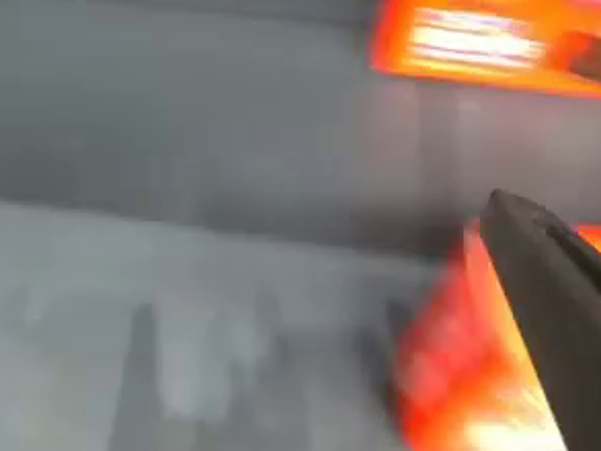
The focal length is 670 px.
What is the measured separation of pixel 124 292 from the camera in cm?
30.5

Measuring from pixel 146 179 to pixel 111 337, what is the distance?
90mm

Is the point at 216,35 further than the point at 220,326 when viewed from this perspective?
Yes

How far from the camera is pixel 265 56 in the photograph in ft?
1.316

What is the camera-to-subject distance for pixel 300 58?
1.323 feet

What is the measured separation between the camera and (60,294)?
30.0 cm

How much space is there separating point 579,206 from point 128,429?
0.249 metres

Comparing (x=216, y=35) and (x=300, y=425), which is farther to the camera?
(x=216, y=35)

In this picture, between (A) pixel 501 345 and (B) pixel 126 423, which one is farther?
(B) pixel 126 423

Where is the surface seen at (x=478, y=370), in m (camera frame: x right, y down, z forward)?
(0.050, 0.042, 0.207)

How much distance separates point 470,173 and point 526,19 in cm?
8.2

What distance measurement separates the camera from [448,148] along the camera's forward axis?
0.378 metres

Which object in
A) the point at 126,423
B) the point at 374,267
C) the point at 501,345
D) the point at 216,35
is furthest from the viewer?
the point at 216,35

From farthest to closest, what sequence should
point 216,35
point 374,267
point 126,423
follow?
point 216,35
point 374,267
point 126,423

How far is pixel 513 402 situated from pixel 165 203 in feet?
0.619

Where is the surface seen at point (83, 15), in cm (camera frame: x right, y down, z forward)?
(-13.7, -13.2, 40.4)

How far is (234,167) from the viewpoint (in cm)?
35.5

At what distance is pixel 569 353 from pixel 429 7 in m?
0.289

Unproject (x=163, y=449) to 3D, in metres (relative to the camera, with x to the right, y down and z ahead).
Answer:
(-0.057, 0.092, 0.268)

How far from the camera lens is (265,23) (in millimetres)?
417

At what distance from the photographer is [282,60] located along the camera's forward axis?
0.401 m

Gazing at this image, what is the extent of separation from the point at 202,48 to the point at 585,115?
21.8 centimetres

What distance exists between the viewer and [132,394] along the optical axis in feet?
0.914
